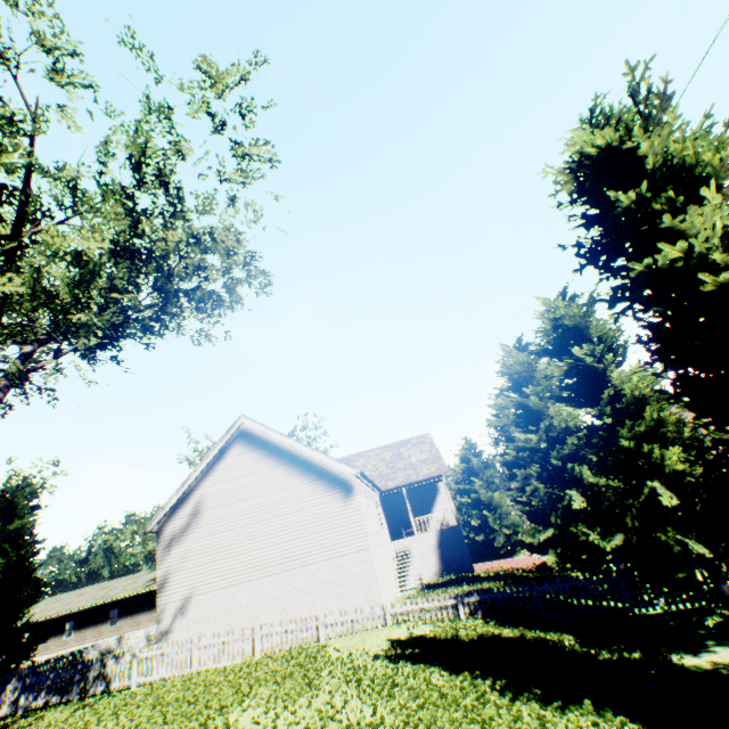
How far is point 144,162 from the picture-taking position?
13.3 meters

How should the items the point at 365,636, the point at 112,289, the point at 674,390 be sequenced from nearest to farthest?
the point at 674,390, the point at 365,636, the point at 112,289

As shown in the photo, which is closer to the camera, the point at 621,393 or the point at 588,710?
the point at 588,710

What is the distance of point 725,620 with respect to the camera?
9.94 meters

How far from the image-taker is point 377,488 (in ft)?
77.8

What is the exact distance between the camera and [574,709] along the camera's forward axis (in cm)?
642

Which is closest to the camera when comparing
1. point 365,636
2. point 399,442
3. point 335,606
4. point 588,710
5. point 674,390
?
point 588,710

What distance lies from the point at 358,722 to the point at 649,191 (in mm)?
12018

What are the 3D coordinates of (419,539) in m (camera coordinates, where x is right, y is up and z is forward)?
(3.82, -12.09, 25.20)

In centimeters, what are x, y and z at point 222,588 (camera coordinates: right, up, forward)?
(-647, -1022, 1664)

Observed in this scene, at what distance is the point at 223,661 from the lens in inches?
556

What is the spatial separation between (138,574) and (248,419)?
39192 mm

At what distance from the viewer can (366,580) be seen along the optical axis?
1591 cm

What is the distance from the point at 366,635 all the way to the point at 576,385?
36.9 feet

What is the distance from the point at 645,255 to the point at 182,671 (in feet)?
67.2

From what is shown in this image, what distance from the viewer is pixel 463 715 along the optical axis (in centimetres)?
668

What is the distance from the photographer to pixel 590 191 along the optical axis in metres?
8.62

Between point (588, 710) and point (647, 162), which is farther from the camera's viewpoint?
point (647, 162)

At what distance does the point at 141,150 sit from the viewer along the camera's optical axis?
13.2 metres

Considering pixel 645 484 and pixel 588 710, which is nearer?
pixel 588 710

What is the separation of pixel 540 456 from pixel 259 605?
14030 millimetres

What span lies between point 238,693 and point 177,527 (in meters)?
10.3

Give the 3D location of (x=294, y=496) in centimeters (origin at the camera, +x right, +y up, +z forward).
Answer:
(-343, -645, 1786)
